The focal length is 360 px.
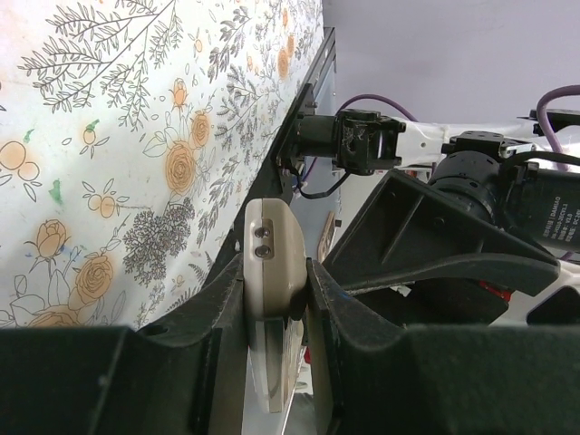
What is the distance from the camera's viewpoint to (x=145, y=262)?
9.80 inches

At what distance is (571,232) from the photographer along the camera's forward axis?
0.239 m

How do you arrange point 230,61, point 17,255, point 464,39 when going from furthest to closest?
point 464,39 > point 230,61 > point 17,255

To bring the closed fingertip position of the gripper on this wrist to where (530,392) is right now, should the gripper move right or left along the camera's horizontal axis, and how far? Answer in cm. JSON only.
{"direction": "right", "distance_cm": 2.3}

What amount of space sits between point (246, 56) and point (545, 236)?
1.002 feet

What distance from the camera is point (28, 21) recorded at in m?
0.154

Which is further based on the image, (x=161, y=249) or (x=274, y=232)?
(x=161, y=249)

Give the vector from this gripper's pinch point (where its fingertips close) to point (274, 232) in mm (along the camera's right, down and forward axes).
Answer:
(-2, -14, -26)

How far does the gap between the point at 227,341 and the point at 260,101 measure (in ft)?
1.217

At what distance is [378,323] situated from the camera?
3.08 inches

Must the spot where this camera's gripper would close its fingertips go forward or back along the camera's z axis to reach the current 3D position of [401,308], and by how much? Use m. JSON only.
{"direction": "forward", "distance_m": 0.087}

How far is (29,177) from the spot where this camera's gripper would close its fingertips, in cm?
12.3

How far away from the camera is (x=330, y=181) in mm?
874

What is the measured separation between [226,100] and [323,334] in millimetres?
295

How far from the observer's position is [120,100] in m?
0.209

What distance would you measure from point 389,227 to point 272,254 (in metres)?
0.100

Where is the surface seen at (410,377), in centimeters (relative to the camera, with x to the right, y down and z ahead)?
(1.3, 1.6, 3.6)

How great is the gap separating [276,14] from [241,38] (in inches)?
4.29

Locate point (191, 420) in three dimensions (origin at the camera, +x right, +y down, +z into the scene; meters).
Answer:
(-0.016, 0.034, 0.060)

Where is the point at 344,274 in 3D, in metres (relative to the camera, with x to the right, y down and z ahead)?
(0.030, 0.026, 0.172)

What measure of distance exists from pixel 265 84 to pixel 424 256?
0.306 meters

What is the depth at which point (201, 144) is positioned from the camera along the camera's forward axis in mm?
300

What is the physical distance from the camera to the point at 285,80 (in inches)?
18.73

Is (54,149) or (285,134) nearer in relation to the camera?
(54,149)

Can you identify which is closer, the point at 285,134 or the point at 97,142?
the point at 97,142

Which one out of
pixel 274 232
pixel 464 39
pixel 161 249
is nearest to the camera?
pixel 274 232

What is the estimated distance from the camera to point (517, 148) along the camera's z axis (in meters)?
0.316
